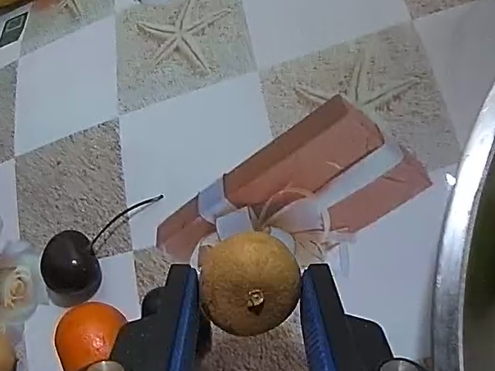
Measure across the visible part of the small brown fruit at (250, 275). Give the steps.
Real span ≈ 2.6 cm
Edges: (250, 232), (250, 335)
Span in pixels = 335 - 232 = 103 px
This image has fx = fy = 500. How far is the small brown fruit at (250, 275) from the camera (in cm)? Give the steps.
Distance from the camera = focal length * real span / span in pixels = 500 * 2.6 / 103 = 12.6 cm
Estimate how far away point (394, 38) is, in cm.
19.0
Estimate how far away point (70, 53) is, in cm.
25.2
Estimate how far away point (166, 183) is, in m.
0.20
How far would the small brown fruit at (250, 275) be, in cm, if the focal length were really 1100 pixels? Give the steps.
Distance from the camera = focal length * real span / span in pixels = 1100 * 2.6 / 103 = 27.8 cm
